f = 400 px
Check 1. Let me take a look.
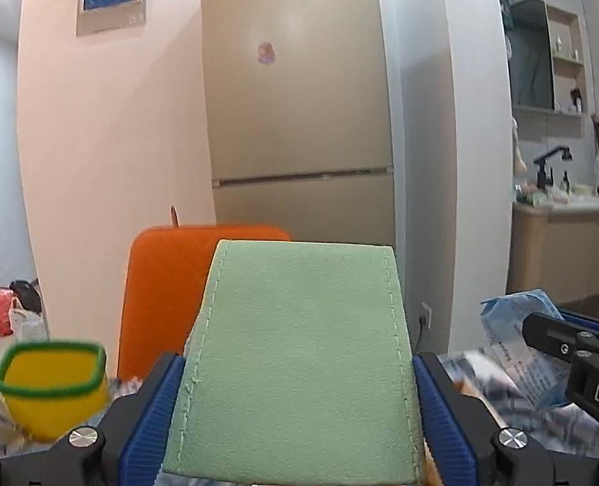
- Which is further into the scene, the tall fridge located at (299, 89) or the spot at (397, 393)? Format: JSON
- {"value": "tall fridge located at (299, 89)"}
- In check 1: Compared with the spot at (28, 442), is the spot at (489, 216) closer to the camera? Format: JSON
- {"value": false}
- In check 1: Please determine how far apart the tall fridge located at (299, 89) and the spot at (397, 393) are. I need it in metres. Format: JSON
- {"value_m": 1.1}
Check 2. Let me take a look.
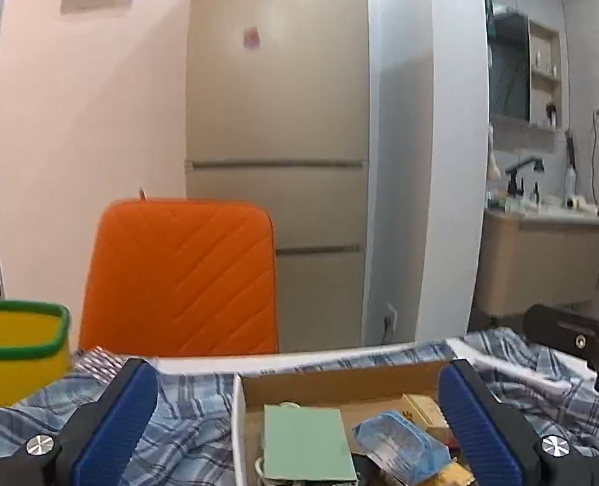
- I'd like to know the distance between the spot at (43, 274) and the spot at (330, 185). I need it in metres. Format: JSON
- {"value_m": 1.3}
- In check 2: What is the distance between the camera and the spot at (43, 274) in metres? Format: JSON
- {"value_m": 1.5}
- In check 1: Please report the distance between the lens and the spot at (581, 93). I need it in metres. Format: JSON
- {"value_m": 1.6}
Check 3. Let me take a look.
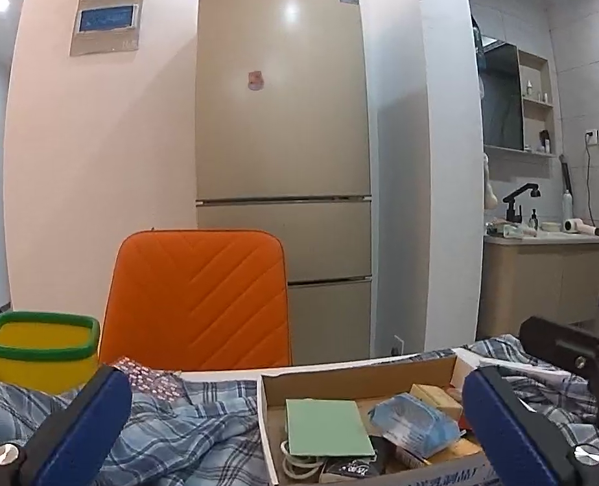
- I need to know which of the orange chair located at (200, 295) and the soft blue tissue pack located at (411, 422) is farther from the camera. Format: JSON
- {"value": "orange chair"}
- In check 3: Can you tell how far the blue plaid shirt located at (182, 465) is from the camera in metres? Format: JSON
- {"value_m": 0.3}
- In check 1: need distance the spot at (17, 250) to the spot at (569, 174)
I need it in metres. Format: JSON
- {"value_m": 4.1}
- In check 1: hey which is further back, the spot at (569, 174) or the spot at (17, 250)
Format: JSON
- {"value": "spot at (17, 250)"}
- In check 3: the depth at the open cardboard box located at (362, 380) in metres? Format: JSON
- {"value_m": 0.4}
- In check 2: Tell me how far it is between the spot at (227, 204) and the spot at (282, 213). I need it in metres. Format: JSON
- {"value_m": 0.4}
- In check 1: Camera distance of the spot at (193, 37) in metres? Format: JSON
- {"value_m": 1.4}
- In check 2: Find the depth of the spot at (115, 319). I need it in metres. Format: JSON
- {"value_m": 0.7}
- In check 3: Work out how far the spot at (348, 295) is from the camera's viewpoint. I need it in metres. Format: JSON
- {"value_m": 1.2}
